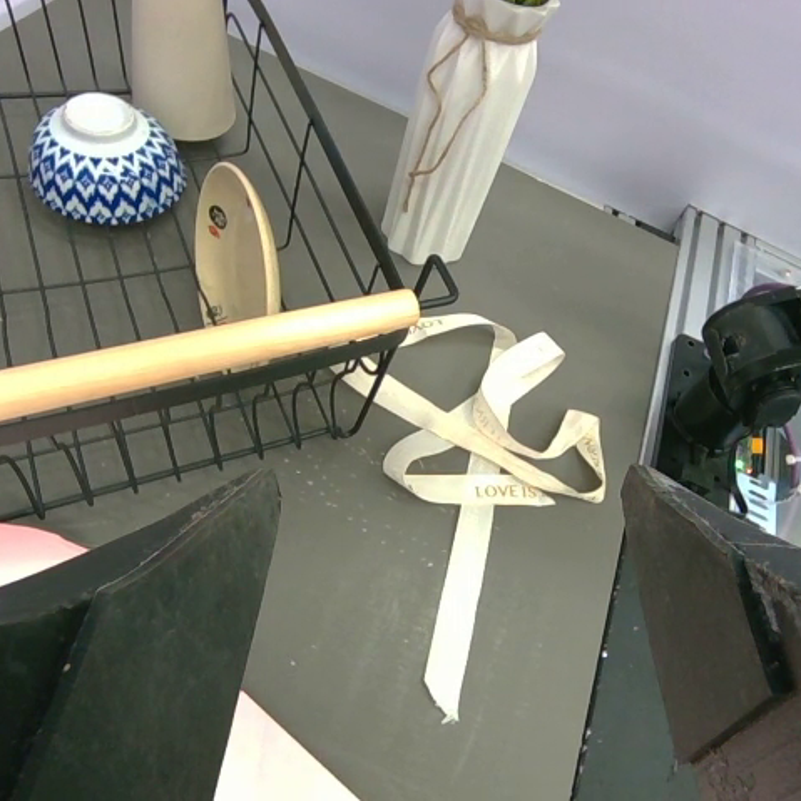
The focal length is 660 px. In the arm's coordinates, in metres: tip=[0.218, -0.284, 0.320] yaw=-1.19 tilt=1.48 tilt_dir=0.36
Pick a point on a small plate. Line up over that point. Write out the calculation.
Small plate: at (236, 256)
Where the gripper would land: (331, 712)
Error right in the picture ≈ -0.105 m
Error up in the picture ≈ 0.282 m
Picture right, in the arm's axes = (cos(yaw), sin(yaw)) = (cos(-1.19), sin(-1.19)) = (0.372, -0.928)
Picture up, in the arm's axes = (-sin(yaw), cos(yaw)) = (0.928, 0.372)
Move = error right × picture right + error up × picture up = -0.105 × (0.372, -0.928) + 0.282 × (0.928, 0.372) = (0.223, 0.202) m
Goal = tip + move = (0.218, -0.284) + (0.223, 0.202) = (0.441, -0.082) m
Length of the move = √(0.223² + 0.202²) = 0.301 m
Already lined up (within 0.02 m)? 0.301 ≥ 0.02, so no
